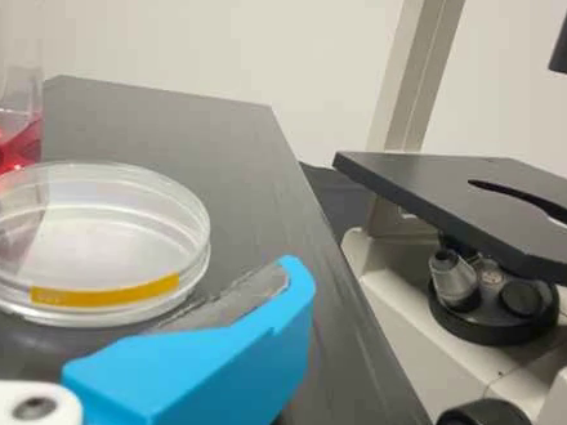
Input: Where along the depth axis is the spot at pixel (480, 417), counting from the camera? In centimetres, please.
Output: Around 29.8 cm
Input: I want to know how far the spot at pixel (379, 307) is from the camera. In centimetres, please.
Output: Around 39.8 cm
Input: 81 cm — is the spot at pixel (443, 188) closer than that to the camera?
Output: Yes
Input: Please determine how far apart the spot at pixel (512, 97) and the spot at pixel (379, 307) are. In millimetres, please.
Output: Around 804 mm
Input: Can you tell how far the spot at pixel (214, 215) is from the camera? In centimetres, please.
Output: Around 30.4 cm
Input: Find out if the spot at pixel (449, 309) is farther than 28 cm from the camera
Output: Yes
